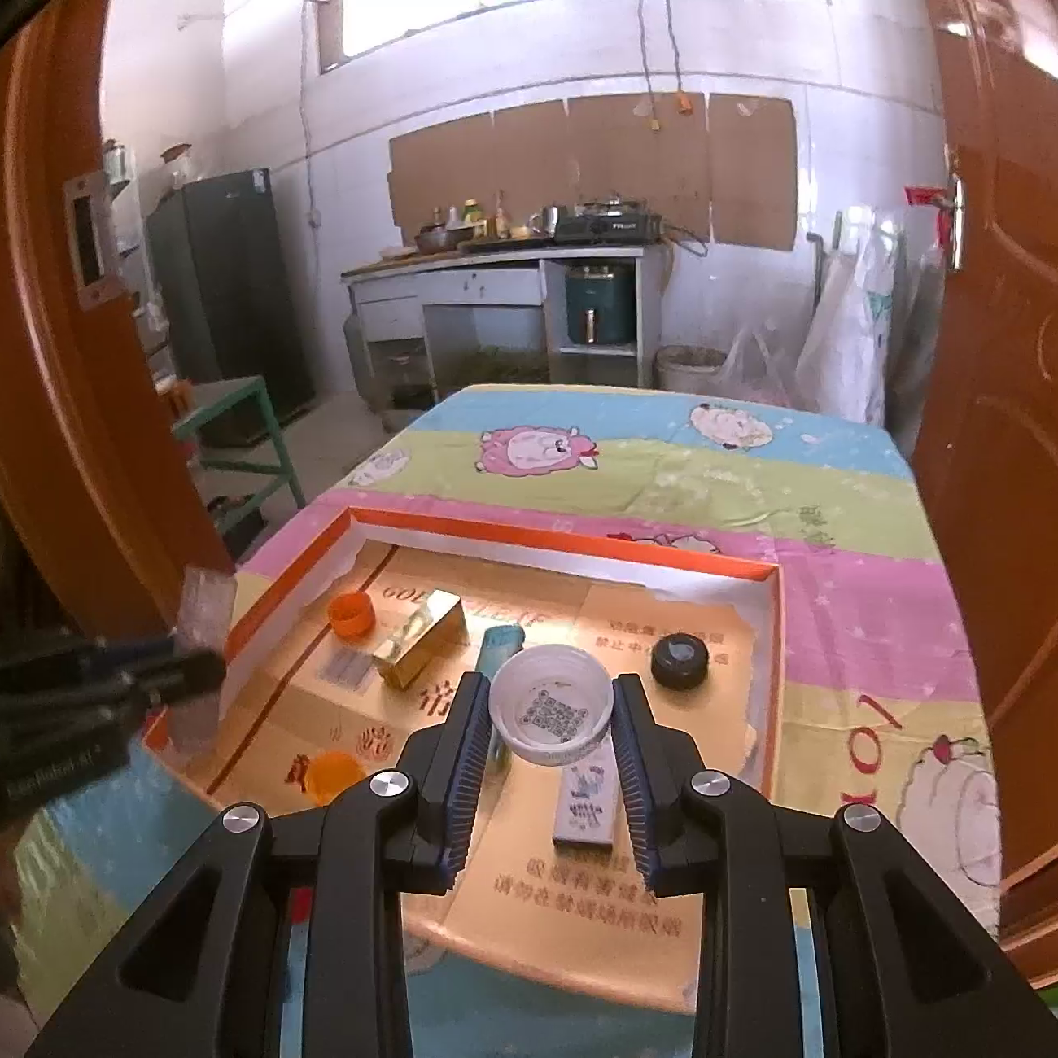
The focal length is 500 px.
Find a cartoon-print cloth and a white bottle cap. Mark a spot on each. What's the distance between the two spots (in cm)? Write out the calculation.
Cartoon-print cloth: pixel (882, 721), depth ≈ 21.3 cm
White bottle cap: pixel (553, 696), depth ≈ 11.9 cm
Difference across the image ≈ 18.0 cm
Depth difference = 21.3 - 11.9 = 9.4 cm
Total distance = sqrt(difference across the image^2 + depth difference^2) = sqrt(18.0^2 + 9.4^2) = 20.3 cm
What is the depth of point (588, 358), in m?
1.693
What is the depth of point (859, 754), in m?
0.202
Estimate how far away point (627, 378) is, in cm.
169.3
